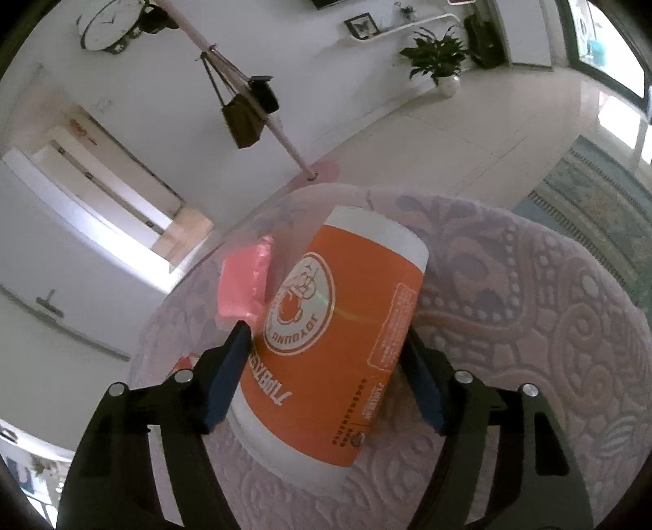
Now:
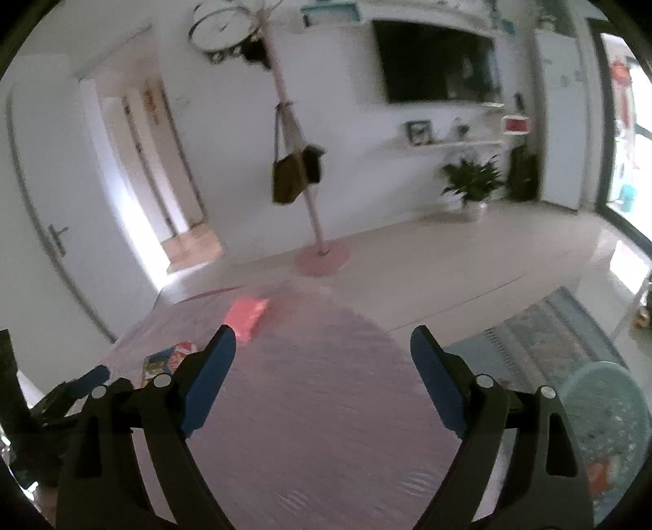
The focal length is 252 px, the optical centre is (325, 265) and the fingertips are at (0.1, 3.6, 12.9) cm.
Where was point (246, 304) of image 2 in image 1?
[244, 261]
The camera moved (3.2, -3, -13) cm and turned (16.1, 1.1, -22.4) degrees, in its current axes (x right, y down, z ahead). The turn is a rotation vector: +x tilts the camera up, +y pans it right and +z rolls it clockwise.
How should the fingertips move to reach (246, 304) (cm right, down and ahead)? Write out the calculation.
In image 1: (244, 261)
Lens distortion: too large to triangulate
Depth by eye ~ 30.7 cm
Right of the camera ~ -10.1 cm
Down from the camera ~ 5.0 cm
From the fingertips = (right, down, depth) - fingertips = (-10.1, 5.0, 30.7) - (0.1, 3.6, 12.9) = (-10.2, 1.4, 17.8) cm
Would closing now pinch that exact spot? no
